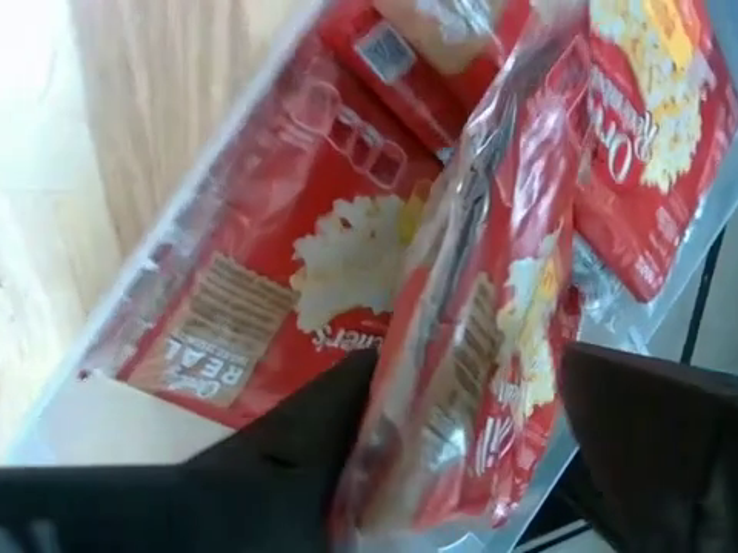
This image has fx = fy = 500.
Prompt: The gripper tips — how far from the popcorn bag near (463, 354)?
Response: 11 millimetres

